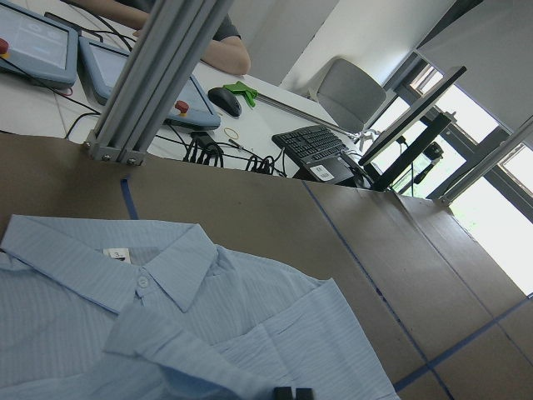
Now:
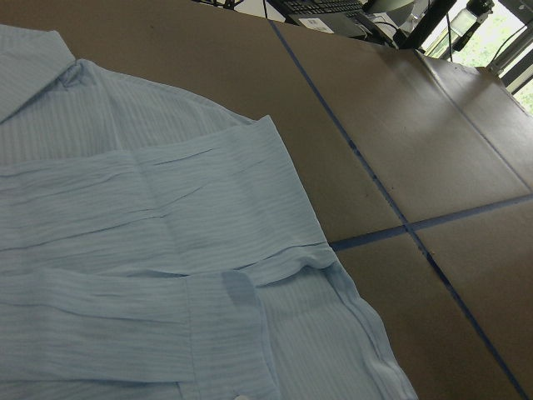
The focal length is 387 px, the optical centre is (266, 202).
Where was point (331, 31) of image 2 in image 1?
[332, 176]
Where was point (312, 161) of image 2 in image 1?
[361, 312]
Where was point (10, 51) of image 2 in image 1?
[176, 245]
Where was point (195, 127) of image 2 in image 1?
[289, 293]
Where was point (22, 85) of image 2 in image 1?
[192, 276]
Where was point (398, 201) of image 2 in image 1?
[418, 341]
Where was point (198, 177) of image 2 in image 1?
[304, 341]
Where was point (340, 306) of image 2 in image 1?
out of view
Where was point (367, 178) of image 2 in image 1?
[395, 323]
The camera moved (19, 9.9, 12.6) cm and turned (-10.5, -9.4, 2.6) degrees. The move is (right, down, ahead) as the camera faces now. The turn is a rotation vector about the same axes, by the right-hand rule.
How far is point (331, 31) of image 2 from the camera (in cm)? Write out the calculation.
Match in image 1: (332, 176)
Lens distortion: small
With the camera's turn undone = (332, 176) rotated by (10.5, 9.4, -2.6) degrees = (400, 95)
Shift in x = 400 - 331 = 69 px
Pixels from centre = 400 - 266 = 134 px
Depth = (focal length * move right - pixels from centre * move ahead) / shift = (387 * 19 - 134 * 12.6) / 69 = (7353 - 1688.4) / 69 = 5664.6 / 69 = 82.1 cm
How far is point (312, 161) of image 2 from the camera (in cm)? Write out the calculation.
Match in image 1: (361, 312)
Lens distortion: small
With the camera's turn undone = (361, 312) rotated by (10.5, 9.4, -2.6) degrees = (431, 236)
Shift in x = 431 - 312 = 119 px
Pixels from centre = 431 - 266 = 165 px
Depth = (focal length * move right - pixels from centre * move ahead) / shift = (387 * 19 - 165 * 12.6) / 119 = (7353 - 2079) / 119 = 5274 / 119 = 44.3 cm
